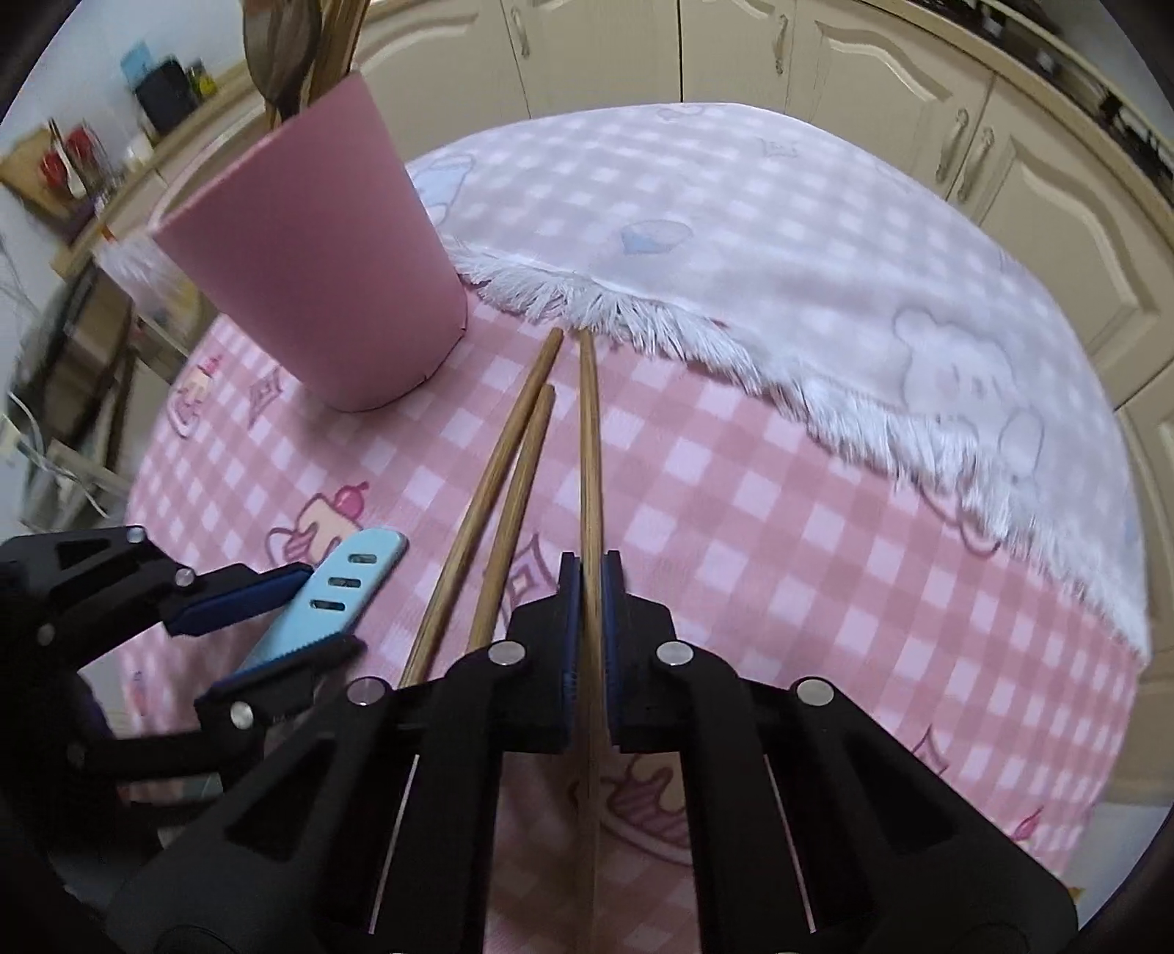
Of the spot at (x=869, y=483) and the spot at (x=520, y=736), the spot at (x=520, y=736) is higher.
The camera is 131 millimetres above the table.
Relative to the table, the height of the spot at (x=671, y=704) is 47 millimetres.
